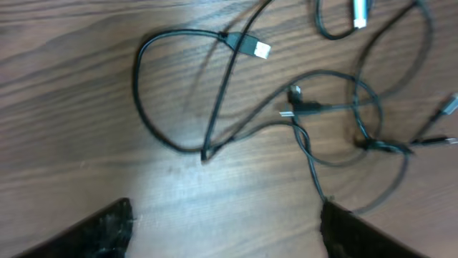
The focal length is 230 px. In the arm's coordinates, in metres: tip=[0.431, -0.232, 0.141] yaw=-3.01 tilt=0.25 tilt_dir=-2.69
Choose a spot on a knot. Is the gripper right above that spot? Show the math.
Knot: pixel (387, 146)
Going straight down, the gripper lands at: (193, 110)
Offset right in the picture ≈ 0.236 m
Offset up in the picture ≈ -0.059 m
Picture right, in the arm's axes = (cos(yaw), sin(yaw)) = (cos(-3.01), sin(-3.01)) = (-0.991, -0.131)
Picture up, in the arm's axes = (-sin(yaw), cos(yaw)) = (0.131, -0.991)
Move = offset right × picture right + offset up × picture up = 0.236 × (-0.991, -0.131) + (-0.059) × (0.131, -0.991) = (-0.242, 0.028) m
Target = tip + move = (0.431, -0.232) + (-0.242, 0.028) = (0.189, -0.204) m
Length of the move = √((-0.242)² + 0.028²) = 0.244 m
Lined up (within 0.02 m)? 0.244 ≥ 0.02, so no
